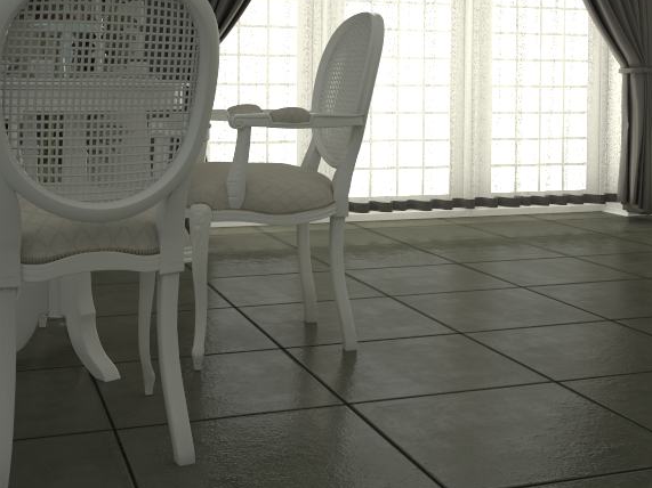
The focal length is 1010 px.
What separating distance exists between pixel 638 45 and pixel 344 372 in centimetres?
384

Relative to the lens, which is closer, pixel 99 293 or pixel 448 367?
pixel 448 367

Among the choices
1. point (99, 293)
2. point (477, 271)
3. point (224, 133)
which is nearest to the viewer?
point (99, 293)

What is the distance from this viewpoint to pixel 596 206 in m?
6.65

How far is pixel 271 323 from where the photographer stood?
3.53 meters

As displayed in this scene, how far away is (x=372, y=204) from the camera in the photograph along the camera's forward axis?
19.2 feet

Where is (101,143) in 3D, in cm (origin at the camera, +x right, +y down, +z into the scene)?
(-113, -51, 507)

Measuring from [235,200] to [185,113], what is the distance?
82cm

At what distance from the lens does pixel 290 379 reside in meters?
2.87

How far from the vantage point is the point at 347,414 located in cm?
257

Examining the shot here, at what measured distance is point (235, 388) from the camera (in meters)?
2.79

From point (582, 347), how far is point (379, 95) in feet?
9.31

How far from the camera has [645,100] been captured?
236 inches

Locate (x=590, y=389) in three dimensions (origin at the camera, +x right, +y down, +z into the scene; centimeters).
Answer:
(72, 39, 278)

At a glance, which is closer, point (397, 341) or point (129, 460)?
point (129, 460)

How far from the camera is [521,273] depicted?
4.47 metres

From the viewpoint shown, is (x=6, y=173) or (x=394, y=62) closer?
(x=6, y=173)

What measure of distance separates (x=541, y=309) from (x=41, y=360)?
5.82ft

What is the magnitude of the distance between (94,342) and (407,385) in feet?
2.91

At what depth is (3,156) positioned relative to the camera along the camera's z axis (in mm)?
1931

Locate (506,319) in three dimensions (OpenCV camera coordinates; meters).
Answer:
(0.63, 0.26, 3.59)

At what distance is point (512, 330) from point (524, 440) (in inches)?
42.3

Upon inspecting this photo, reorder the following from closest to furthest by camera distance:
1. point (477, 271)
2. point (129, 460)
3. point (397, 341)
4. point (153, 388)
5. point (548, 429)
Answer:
point (129, 460), point (548, 429), point (153, 388), point (397, 341), point (477, 271)
